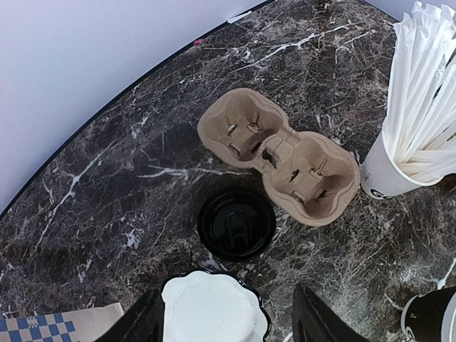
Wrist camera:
To bring the cardboard cup carrier to the white scalloped dish at (210, 310), should the robot move it toward the left or the right side of the image?
left

Considering only the vertical axis of the image, is the cardboard cup carrier down or up from the black lid?
up

the spot where the black lid at (236, 223) is: what camera-relative move (left/right, up/down, forward/back) gets the white scalloped dish at (210, 310) there?
right: 3.2 cm; up: 10.6 cm; forward: 2.6 cm

Is the black lid small enough across to fit between gripper fingers set to 12 cm?
yes

